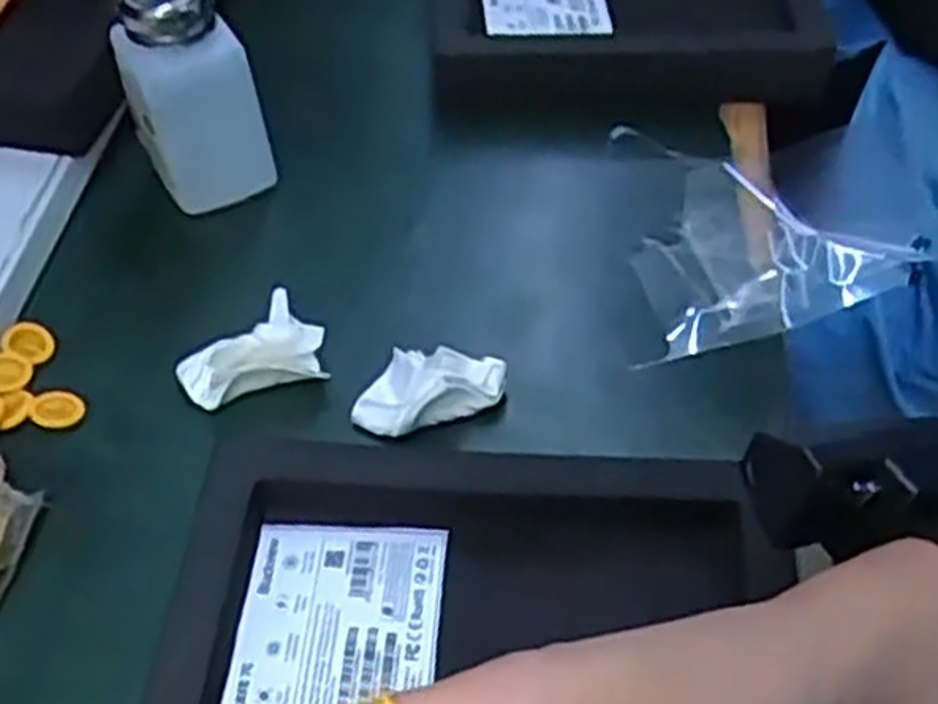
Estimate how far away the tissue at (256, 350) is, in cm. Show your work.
Edge pixels: (203, 411), (317, 325)
Physical span ~ 5.9 cm
Span in pixels = sqrt((317 - 203)**2 + (411 - 325)**2) = 143 px
Focal length ~ 1040 px
Distance = focal length * physical span / span in pixels = 1040 * 5.9 / 143 = 42.9 cm
